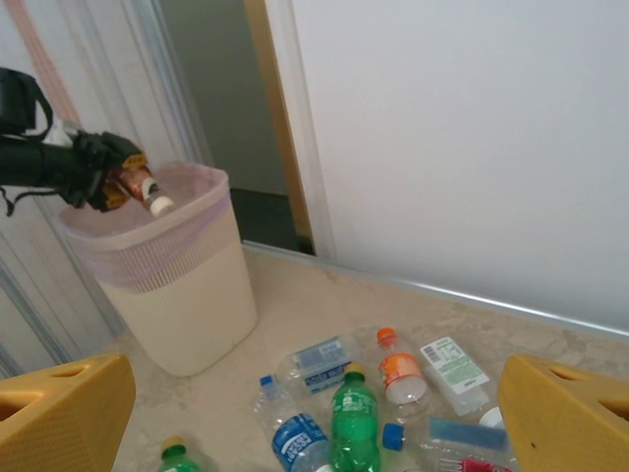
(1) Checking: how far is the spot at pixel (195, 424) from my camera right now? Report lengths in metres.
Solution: Estimated at 0.590 m.
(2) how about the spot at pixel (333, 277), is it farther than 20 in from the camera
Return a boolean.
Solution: True
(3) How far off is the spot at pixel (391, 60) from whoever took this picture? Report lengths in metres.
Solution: Looks like 0.662 m.
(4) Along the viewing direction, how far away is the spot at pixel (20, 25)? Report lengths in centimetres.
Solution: It's 65.3 cm away.
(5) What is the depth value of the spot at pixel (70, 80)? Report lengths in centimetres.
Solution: I'd estimate 72.4 cm.
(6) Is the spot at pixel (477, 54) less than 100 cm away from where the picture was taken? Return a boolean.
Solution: True
